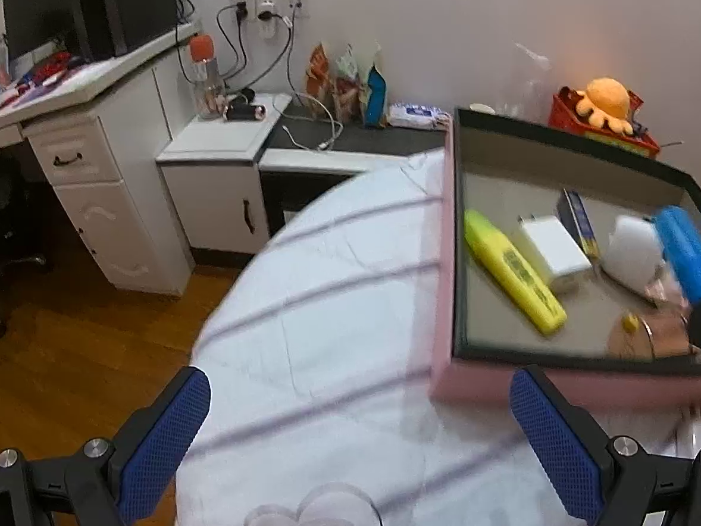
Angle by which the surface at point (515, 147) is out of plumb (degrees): 14
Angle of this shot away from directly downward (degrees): 42
